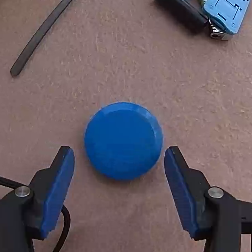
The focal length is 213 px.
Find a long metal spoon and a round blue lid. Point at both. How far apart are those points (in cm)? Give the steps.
Long metal spoon: pixel (66, 6), depth ≈ 17.5 cm
Round blue lid: pixel (123, 140), depth ≈ 13.0 cm
Gap in the image plane ≈ 11.9 cm
Depth gap = 17.5 − 13.0 = 4.5 cm
Total distance = √(gap in the image plane² + depth gap²) = √(11.9² + 4.5²) = 12.7 cm
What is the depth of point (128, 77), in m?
0.157
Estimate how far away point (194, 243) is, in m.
0.120
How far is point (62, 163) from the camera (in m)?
0.100
